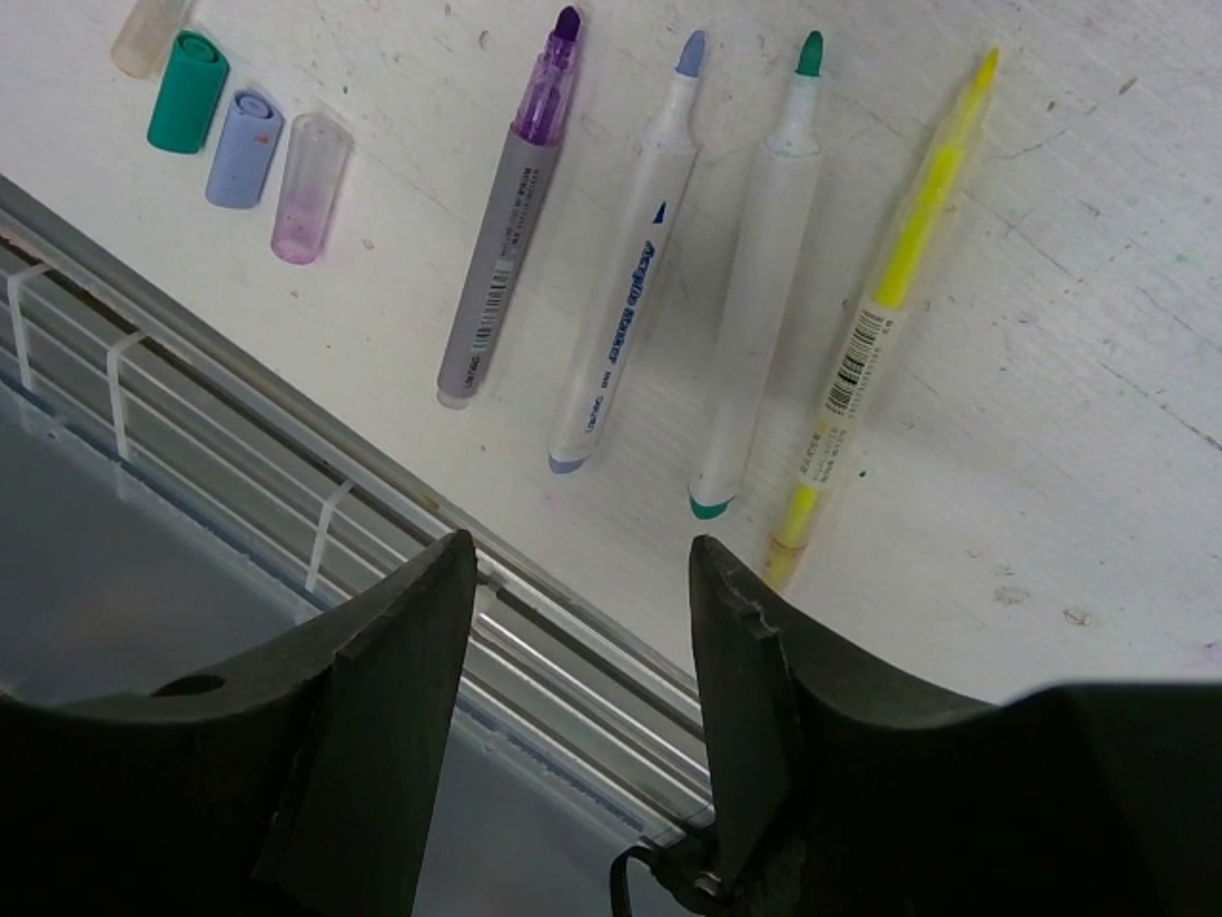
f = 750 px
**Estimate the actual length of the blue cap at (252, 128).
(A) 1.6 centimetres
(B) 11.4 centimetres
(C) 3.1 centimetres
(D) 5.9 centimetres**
C

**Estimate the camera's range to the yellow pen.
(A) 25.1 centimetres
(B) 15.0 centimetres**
B

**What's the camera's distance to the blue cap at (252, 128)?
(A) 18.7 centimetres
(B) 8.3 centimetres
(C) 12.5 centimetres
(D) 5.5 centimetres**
A

